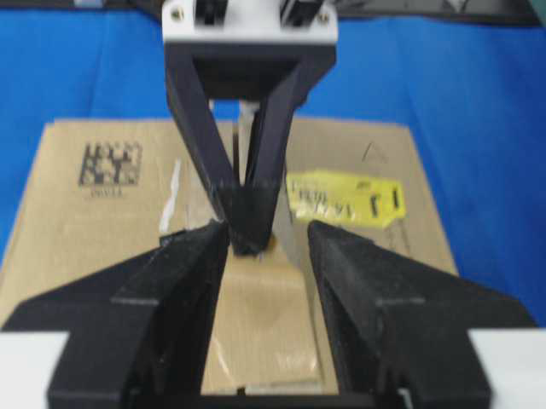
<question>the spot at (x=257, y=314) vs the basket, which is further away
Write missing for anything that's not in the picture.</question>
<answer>missing</answer>
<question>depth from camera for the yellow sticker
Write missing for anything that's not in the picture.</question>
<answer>The depth is 28.0 cm.</answer>
